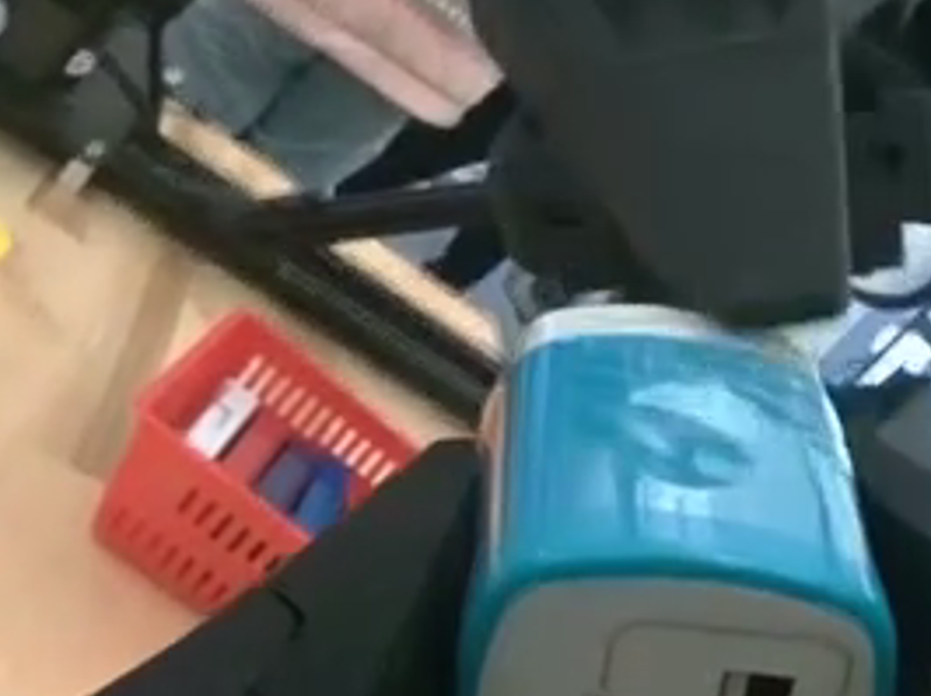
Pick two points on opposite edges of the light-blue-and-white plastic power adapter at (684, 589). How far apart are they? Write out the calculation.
Actual size: about 2.8 cm
Opposite edges: (476, 567), (887, 612)
Size in pixels = sqrt((887 - 476)^2 + (612 - 567)^2) = 413 px
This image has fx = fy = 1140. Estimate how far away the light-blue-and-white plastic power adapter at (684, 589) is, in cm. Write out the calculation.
Distance = focal length * actual size / size in pixels = 1140 * 2.8 / 413 = 7.7 cm
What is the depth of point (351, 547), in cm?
7.9
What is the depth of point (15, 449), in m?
0.398
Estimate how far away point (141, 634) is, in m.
0.371
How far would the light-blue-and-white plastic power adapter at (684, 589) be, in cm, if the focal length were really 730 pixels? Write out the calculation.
Distance = focal length * actual size / size in pixels = 730 * 2.8 / 413 = 4.9 cm
